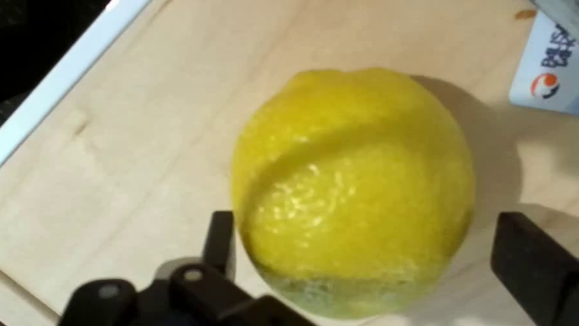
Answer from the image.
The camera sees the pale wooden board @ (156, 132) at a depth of 6.4 inches.
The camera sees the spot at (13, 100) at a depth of 32.8 inches.
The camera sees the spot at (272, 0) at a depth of 5.8 inches.
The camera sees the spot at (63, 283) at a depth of 7.4 inches.
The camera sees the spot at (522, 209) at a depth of 6.9 inches.
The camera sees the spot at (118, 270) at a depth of 7.3 inches.
